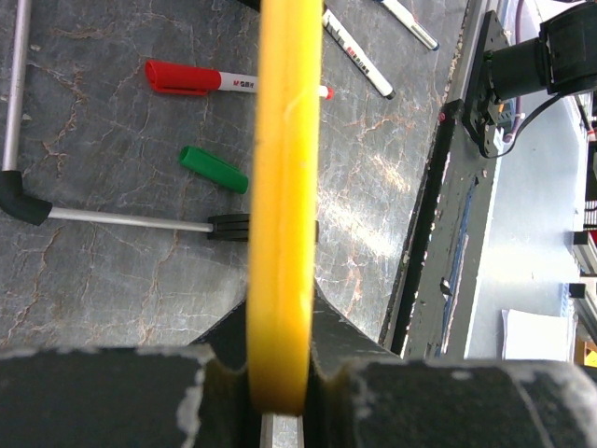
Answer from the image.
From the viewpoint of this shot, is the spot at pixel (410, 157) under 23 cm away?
No
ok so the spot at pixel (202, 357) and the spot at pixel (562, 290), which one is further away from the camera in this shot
It would be the spot at pixel (562, 290).
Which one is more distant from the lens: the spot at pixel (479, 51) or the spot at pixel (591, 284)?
the spot at pixel (591, 284)
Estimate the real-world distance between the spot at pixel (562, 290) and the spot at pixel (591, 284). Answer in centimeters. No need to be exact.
About 15 cm, straight-line.
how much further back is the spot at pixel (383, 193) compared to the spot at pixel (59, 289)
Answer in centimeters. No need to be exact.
18 cm farther.
